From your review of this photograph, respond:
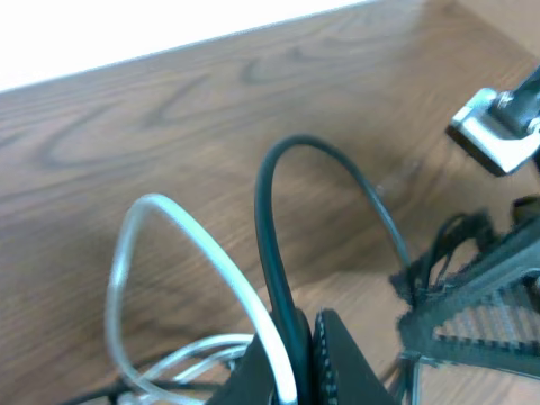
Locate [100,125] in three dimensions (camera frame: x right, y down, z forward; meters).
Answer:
(-0.168, -0.077, 0.381)

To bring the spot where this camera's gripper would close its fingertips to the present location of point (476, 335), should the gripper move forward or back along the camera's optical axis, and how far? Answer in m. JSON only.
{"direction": "forward", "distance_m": 0.051}

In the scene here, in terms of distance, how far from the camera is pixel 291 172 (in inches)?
15.26

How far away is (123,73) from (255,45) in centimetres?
17.9

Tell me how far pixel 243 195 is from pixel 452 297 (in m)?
0.243

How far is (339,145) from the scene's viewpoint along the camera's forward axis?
16.65 inches

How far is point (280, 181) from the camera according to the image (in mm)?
379

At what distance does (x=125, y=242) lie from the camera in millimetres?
316

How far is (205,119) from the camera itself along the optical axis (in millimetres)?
410

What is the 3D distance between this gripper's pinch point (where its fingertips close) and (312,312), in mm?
221

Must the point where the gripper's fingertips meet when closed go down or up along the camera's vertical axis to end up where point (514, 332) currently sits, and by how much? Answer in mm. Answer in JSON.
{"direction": "down", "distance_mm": 20}

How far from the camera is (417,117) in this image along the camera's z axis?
481mm

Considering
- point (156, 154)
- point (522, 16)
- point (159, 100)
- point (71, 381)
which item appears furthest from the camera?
point (522, 16)

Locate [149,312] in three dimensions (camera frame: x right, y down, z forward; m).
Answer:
(-0.091, 0.083, 0.287)

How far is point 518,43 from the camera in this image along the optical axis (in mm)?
672

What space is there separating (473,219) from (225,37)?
41.3cm

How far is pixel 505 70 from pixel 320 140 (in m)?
0.441

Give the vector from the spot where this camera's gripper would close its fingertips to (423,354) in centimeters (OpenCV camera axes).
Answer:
(5.9, 3.3, 5.8)

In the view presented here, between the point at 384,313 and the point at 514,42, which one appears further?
the point at 514,42

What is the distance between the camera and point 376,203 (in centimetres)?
38.2

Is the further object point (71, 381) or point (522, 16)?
point (522, 16)

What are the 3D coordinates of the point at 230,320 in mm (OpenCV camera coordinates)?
(-31, 93, 293)

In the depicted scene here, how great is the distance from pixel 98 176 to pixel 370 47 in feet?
1.434

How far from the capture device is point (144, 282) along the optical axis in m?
0.299

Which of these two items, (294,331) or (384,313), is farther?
(384,313)

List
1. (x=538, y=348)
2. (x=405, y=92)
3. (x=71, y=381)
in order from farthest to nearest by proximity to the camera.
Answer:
(x=405, y=92), (x=71, y=381), (x=538, y=348)

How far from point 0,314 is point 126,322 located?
0.272 feet
